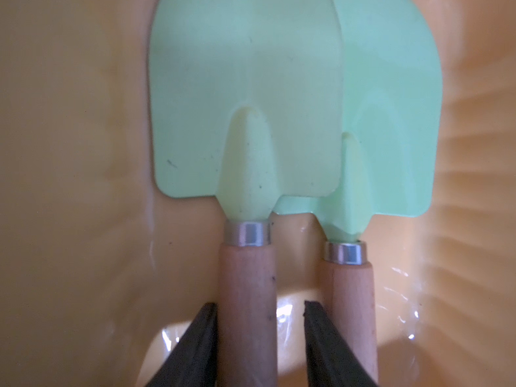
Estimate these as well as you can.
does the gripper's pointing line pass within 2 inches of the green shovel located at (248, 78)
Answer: No
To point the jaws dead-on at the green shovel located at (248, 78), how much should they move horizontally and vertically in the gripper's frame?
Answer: 0.2 inches left and 3.4 inches up
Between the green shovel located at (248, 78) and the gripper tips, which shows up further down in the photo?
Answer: The gripper tips
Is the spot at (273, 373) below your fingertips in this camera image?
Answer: Yes
